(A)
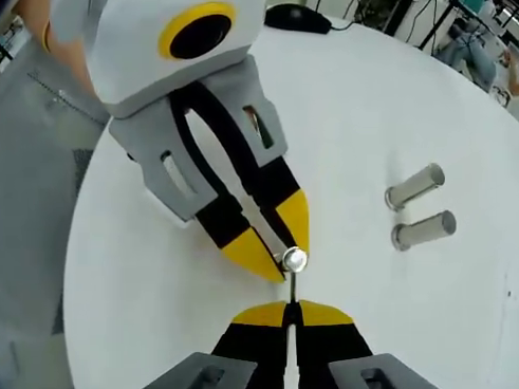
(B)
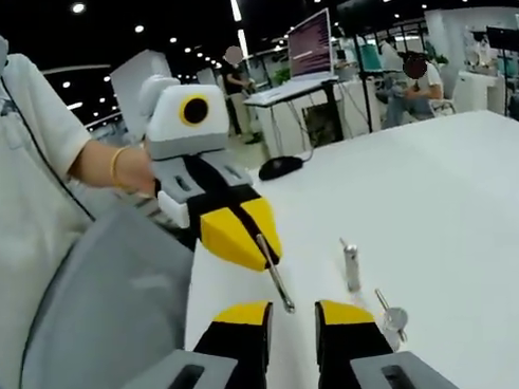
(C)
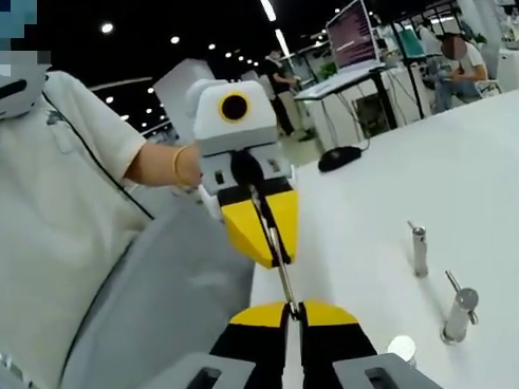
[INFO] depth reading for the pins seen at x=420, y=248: 16.4 cm
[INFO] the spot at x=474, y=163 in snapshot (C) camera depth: 25.1 cm
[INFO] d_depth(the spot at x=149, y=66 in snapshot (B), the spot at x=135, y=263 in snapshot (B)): 332.6 cm
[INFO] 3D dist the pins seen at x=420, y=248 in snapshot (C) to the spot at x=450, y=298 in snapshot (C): 6.5 cm
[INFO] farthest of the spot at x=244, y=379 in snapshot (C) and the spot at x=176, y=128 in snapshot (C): The spot at x=176, y=128 in snapshot (C)
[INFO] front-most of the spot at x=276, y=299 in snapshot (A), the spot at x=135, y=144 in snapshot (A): The spot at x=135, y=144 in snapshot (A)
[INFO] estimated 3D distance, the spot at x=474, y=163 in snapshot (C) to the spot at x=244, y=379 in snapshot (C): 43.8 cm
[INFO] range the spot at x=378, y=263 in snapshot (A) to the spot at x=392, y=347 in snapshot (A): 8.6 cm
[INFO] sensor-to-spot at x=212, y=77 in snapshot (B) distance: 493.9 cm
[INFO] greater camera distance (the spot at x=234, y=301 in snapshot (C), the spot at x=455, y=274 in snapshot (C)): The spot at x=234, y=301 in snapshot (C)
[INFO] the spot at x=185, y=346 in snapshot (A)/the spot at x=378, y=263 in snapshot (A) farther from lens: The spot at x=378, y=263 in snapshot (A)
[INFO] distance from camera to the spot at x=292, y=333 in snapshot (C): 20.8 cm
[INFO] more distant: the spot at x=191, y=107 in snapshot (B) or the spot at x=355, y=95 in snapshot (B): The spot at x=355, y=95 in snapshot (B)
